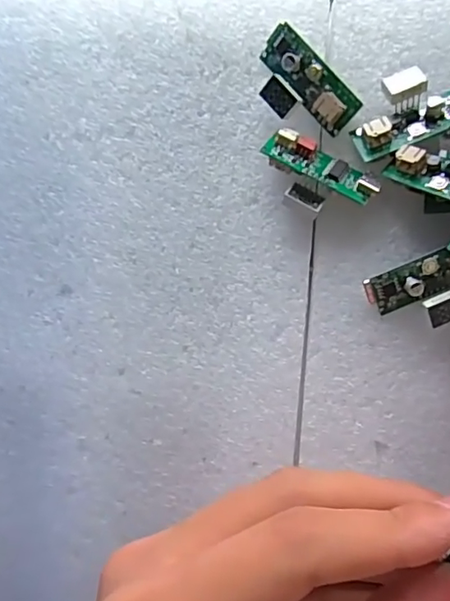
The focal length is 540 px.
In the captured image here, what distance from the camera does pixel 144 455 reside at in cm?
18.4

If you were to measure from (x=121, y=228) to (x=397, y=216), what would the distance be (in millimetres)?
94

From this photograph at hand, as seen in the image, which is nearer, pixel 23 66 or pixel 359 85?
pixel 359 85

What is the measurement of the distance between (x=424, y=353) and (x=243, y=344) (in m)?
0.060

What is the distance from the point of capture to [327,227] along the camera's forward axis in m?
0.178

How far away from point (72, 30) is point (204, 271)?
101mm

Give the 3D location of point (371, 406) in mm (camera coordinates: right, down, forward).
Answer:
(48, 35, 174)

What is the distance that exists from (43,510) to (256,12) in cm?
18.8

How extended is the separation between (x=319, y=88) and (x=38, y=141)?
10.2 cm

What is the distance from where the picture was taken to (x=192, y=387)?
18.3 cm

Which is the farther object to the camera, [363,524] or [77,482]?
[77,482]

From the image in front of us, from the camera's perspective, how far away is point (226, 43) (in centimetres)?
18.8

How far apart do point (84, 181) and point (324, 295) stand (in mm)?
94

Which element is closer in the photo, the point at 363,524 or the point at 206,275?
the point at 363,524

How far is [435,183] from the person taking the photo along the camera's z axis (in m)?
0.163

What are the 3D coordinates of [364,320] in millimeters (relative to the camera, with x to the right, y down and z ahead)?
(46, 7, 176)

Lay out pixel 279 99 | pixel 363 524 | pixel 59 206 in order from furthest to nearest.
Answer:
pixel 59 206 → pixel 279 99 → pixel 363 524

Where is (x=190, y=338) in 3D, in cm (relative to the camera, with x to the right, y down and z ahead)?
(-1.2, 1.3, 18.5)

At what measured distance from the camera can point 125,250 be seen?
0.625 feet

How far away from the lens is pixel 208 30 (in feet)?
0.622

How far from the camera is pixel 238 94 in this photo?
0.188 metres

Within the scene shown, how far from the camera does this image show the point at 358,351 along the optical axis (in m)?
0.176

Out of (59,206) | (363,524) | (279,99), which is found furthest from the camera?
(59,206)
